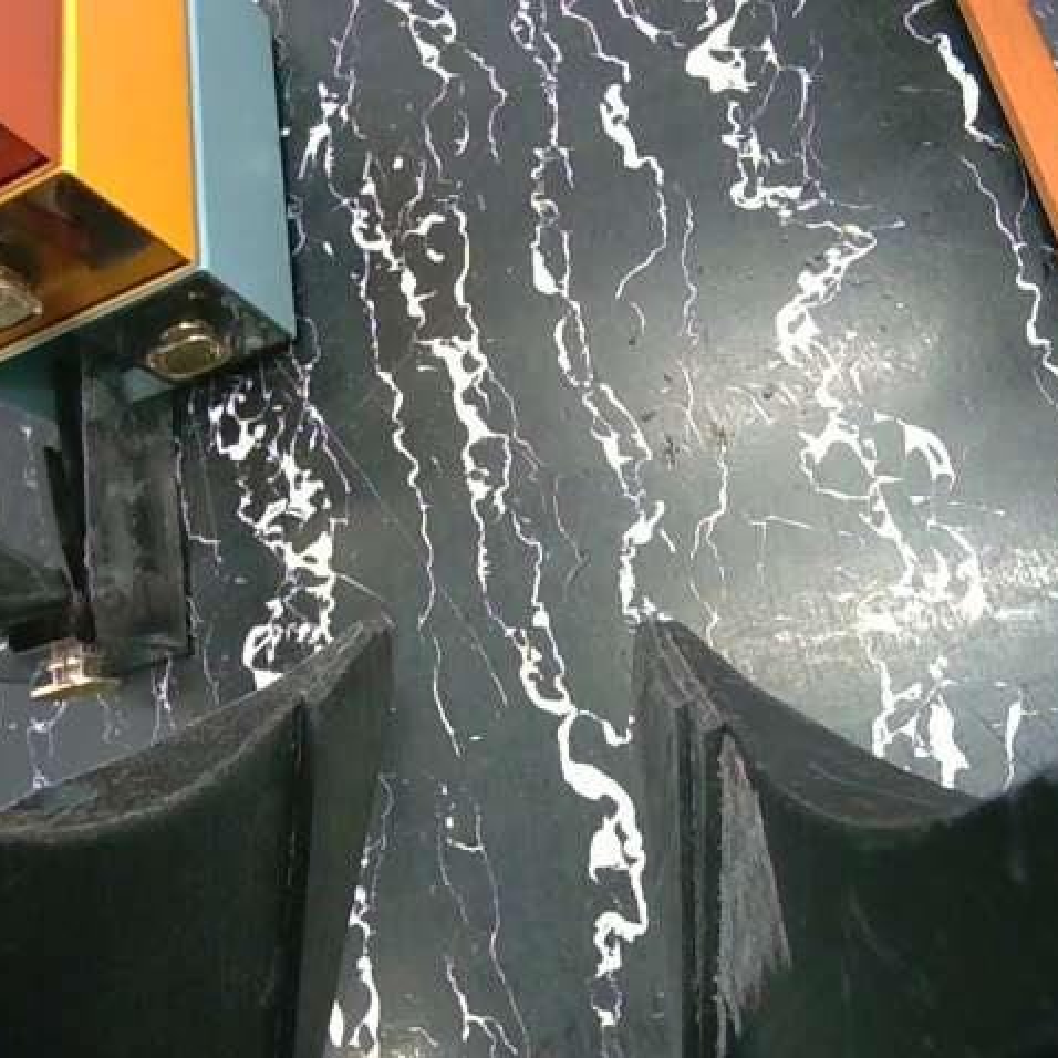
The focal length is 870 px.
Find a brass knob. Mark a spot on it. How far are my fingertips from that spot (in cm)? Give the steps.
Where the fingertips would meet: pixel (511, 637), depth ≈ 14.9 cm
Brass knob: pixel (187, 353), depth ≈ 43.5 cm
Forward = object depth - fingertip depth = 43.5 - 14.9 = 28.6 cm
Right of the fingertips ≈ -17.9 cm
Down from the fingertips ≈ -11.0 cm
Distance = sqrt(forward^2 + right^2 + down^2) = sqrt(28.6^2 + (-17.9)^2 + (-11.0)^2) = 35.5 cm
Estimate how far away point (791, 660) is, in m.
0.33
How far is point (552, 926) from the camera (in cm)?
33.9
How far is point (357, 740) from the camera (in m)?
0.13
